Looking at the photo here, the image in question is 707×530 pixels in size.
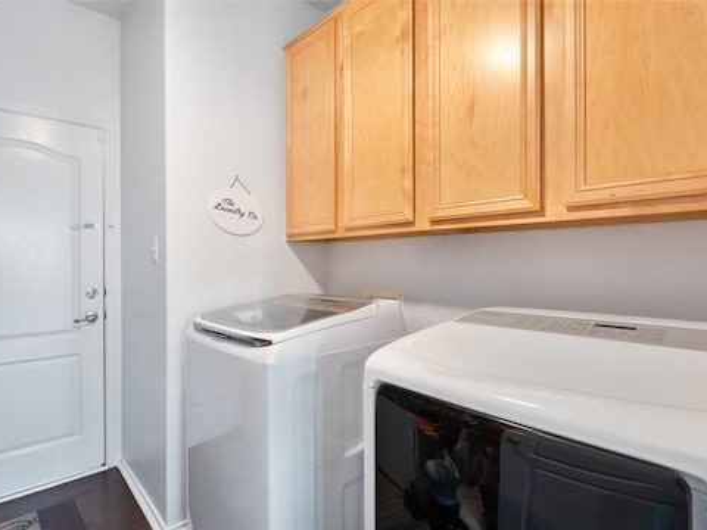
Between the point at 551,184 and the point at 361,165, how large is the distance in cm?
74

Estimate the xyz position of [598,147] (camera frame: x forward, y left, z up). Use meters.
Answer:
(1.01, -0.61, 0.29)

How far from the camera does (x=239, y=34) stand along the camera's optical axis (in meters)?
1.87

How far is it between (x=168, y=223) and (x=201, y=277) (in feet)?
0.92

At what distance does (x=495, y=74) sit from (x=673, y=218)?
630mm

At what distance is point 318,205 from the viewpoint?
1.80 m

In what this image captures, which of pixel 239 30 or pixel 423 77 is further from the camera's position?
pixel 239 30

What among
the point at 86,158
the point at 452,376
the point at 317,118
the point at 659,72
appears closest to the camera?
the point at 452,376

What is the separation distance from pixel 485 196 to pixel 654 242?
50 centimetres

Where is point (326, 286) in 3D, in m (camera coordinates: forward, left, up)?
(2.26, 0.17, -0.13)

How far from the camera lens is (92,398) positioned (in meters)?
2.21

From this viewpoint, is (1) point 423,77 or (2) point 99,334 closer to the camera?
(1) point 423,77

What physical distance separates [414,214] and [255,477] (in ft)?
3.33

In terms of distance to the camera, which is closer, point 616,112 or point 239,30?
point 616,112

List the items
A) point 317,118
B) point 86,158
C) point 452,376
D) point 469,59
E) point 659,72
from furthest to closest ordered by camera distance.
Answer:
point 86,158, point 317,118, point 469,59, point 659,72, point 452,376

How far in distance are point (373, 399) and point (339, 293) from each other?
4.28 ft

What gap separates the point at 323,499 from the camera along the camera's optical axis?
128 centimetres

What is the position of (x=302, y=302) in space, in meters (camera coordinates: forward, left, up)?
(1.71, 0.23, -0.17)

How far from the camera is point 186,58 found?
170 cm

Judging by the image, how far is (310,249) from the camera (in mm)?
2175

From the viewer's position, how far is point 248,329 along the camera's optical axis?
1.30 m

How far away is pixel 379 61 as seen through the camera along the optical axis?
59.6 inches

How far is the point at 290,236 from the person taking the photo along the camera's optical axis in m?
2.00
